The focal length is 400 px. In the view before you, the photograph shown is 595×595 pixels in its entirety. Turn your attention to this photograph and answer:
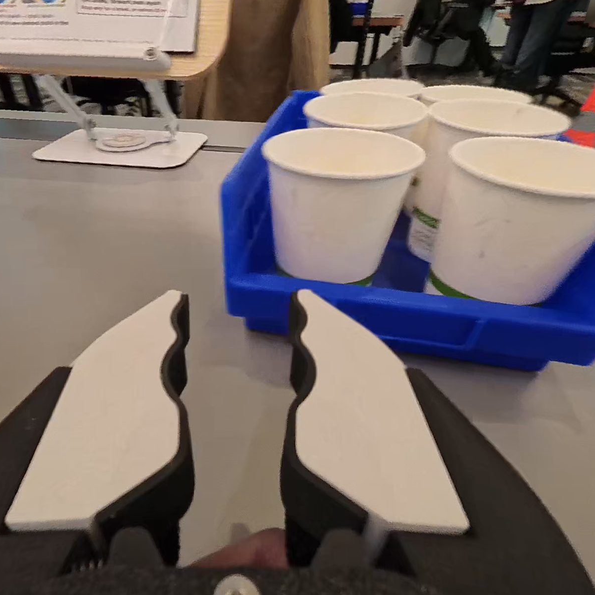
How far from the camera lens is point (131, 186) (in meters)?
0.476

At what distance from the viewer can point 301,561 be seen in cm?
16.0

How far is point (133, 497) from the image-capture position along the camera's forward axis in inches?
2.35

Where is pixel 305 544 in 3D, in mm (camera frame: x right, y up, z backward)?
(2, -104, -164)

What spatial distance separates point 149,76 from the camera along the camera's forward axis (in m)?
0.458

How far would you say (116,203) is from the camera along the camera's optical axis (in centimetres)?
43.3

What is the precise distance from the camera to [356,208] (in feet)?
0.734

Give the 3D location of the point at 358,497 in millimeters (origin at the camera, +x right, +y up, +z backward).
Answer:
(9, -33, -65)

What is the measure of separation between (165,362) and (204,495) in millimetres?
118

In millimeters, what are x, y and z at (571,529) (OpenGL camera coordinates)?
(117, -103, -188)

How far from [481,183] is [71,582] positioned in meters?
0.233

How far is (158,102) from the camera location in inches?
20.69

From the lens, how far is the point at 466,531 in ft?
0.207

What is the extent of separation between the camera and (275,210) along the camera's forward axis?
0.807 ft
